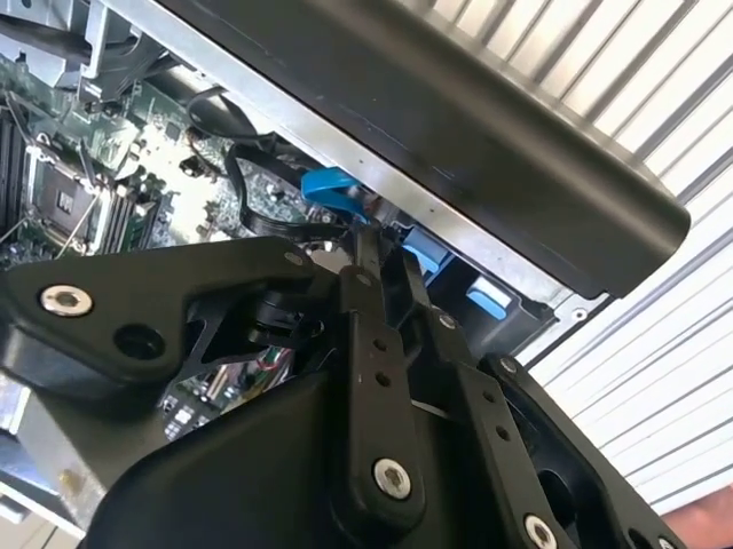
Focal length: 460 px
I want the depth gap: how far behind pixel (147, 308) is pixel (674, 428), in centimetres?
Answer:
28.9
I want the depth gap: how far behind pixel (115, 443) is pixel (542, 220), in centimetres?
Answer:
7.5
I want the depth gap: how far behind pixel (363, 490) is pixel (352, 197), in centimetres?
Answer:
10.9
Find the depth of pixel (79, 416). Report lengths in centimetres.
Answer:
6.6
How far is pixel (79, 416) located from pixel (352, 197), in centimetres?
Answer:
12.1
